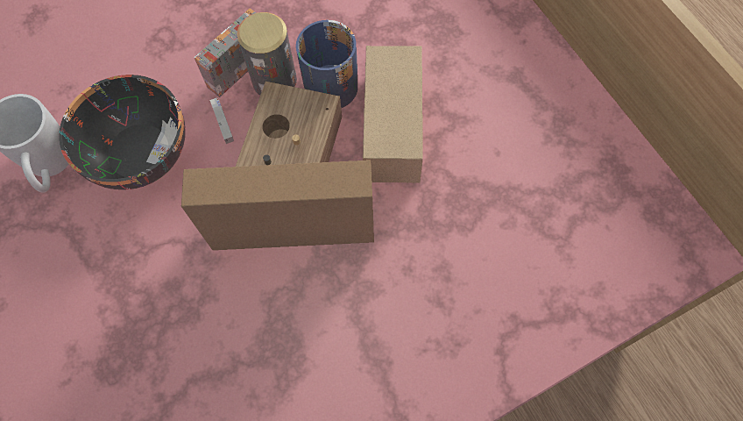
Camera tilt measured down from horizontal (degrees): 68°
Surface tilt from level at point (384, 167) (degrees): 90°
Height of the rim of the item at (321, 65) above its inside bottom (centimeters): 10 centimeters
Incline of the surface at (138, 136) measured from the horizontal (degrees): 0°
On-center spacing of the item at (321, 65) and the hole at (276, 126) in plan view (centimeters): 12 centimeters
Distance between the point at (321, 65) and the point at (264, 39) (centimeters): 14 centimeters
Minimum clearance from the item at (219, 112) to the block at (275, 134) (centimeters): 3 centimeters
